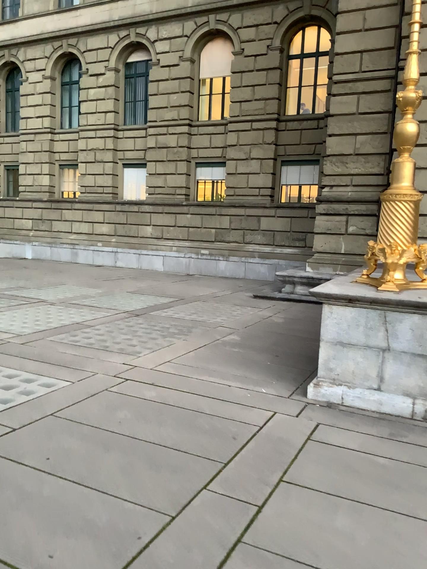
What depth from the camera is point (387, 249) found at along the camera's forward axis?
15.8 ft

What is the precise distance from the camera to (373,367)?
15.3 ft

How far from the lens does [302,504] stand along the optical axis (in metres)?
2.94

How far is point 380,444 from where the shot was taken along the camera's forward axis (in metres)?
3.85

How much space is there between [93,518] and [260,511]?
98 centimetres

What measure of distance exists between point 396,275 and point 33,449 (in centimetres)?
362

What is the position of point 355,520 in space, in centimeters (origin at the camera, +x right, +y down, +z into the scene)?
(85, 144, 281)

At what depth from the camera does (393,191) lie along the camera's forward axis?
482 centimetres

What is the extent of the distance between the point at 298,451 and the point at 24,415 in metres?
2.31

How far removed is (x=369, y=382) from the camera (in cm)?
469

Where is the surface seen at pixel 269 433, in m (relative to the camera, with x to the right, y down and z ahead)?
(0.47, 1.30, 3.96)

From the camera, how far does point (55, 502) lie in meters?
2.81

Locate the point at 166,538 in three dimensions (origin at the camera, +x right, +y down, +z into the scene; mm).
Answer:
(-247, 1401, 2547)

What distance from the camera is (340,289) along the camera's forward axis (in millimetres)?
4766

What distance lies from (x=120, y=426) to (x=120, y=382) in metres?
1.05

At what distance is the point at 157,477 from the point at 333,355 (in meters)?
2.38

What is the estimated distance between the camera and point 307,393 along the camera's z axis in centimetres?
486
